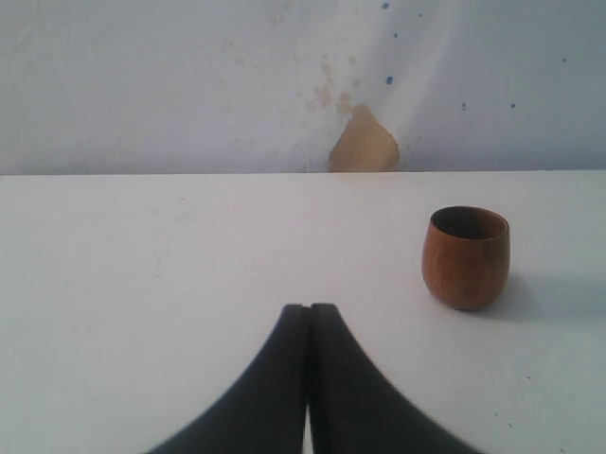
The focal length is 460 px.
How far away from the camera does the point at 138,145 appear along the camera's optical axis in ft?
2.383

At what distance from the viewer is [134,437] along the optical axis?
326mm

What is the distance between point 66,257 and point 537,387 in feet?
1.554

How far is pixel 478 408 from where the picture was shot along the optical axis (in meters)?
0.333

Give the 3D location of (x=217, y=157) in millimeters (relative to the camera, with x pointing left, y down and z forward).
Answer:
(131, -76, 727)

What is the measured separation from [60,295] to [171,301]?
0.115m

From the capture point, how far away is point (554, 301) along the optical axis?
0.419m

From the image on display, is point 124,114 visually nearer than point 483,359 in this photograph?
No

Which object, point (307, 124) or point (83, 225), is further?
point (307, 124)

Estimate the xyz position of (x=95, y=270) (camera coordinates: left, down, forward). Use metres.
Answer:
(0.219, 0.068, 0.498)

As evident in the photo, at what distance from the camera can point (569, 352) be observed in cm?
37.1

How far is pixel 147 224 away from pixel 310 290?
24.5 centimetres

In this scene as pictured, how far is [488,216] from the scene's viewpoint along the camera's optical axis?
16.35 inches

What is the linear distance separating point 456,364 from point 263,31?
46.2 cm

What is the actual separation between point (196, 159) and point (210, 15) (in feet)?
0.724

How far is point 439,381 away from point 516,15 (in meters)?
0.456

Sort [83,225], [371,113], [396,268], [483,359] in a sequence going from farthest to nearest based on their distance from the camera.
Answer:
1. [371,113]
2. [83,225]
3. [396,268]
4. [483,359]

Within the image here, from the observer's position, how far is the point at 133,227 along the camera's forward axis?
574 millimetres

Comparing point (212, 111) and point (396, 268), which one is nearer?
point (396, 268)

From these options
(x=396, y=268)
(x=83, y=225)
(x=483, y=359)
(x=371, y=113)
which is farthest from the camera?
(x=371, y=113)

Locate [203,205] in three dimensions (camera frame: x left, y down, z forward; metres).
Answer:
(0.130, 0.000, 0.618)

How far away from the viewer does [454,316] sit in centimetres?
40.9

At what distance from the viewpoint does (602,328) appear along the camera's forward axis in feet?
1.269
